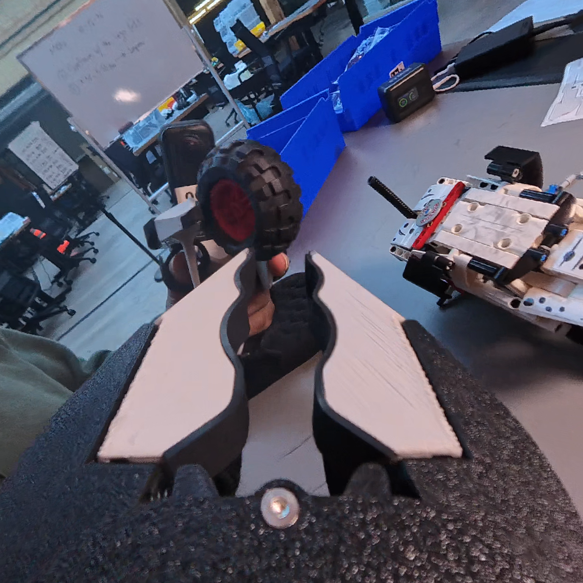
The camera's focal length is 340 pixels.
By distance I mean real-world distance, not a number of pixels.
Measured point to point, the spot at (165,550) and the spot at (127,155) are 3.29 m apart.
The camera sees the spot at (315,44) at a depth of 3.49 m.
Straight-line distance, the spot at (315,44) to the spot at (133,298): 3.11 m.
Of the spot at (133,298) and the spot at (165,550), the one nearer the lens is the spot at (165,550).
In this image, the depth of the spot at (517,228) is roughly 0.19 m.
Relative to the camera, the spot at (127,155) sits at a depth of 2.80 m.
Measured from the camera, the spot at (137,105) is 2.19 m away.
